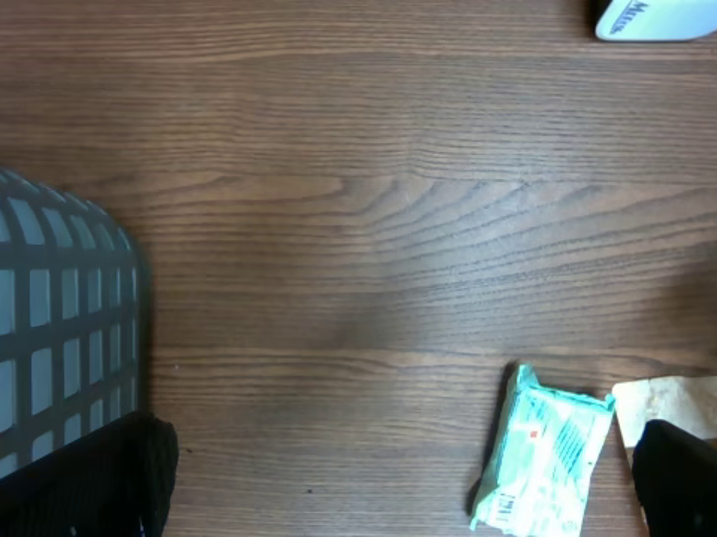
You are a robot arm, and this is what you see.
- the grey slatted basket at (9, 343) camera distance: 19.3 cm
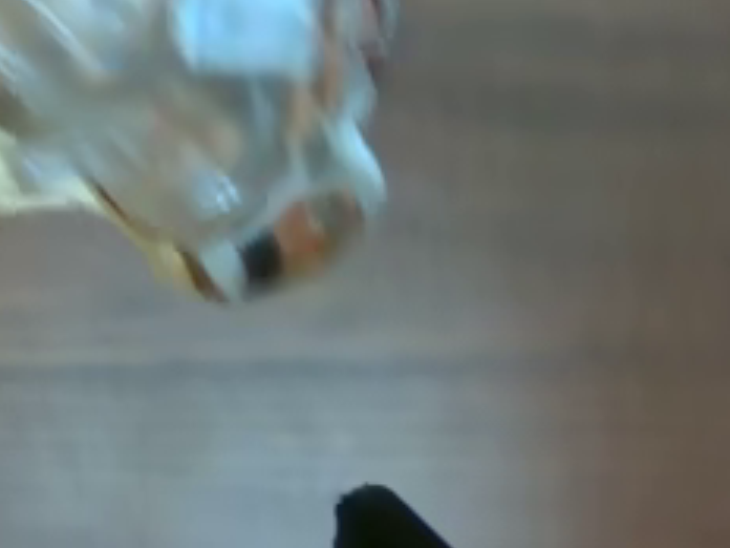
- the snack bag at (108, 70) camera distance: 32.4 cm
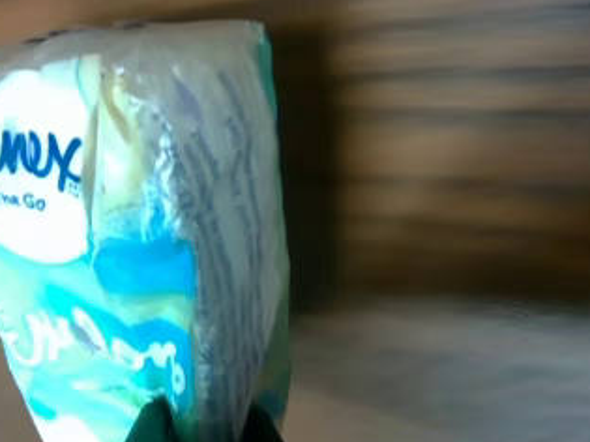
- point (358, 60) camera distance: 8.6 cm
